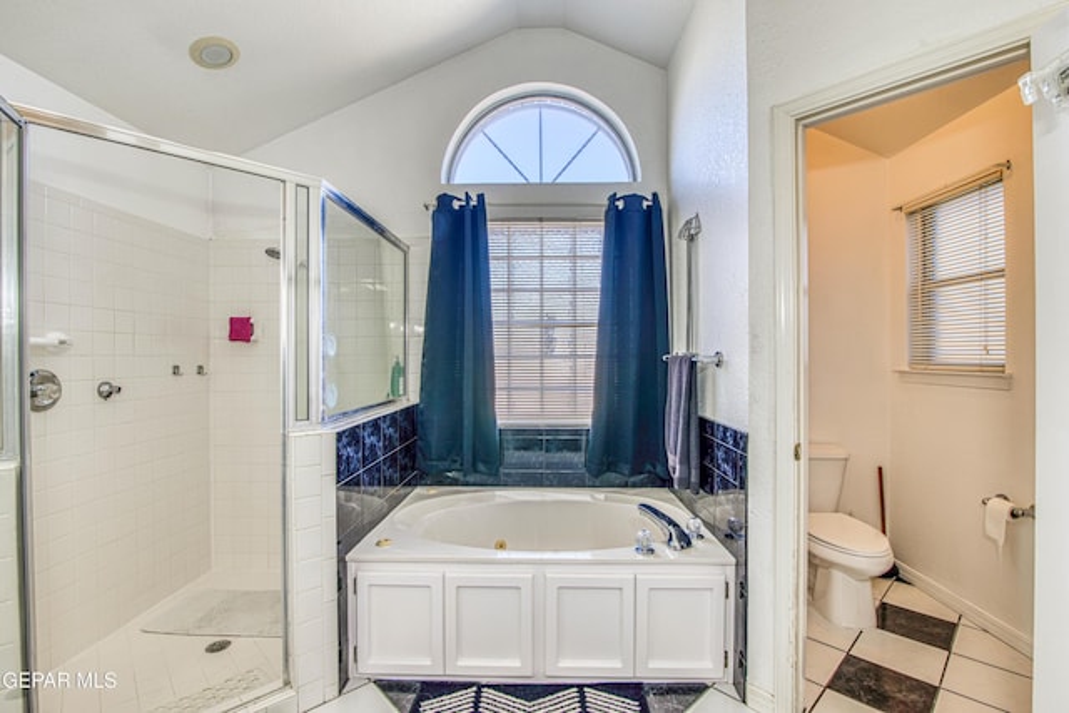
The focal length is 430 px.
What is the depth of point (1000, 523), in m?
1.770
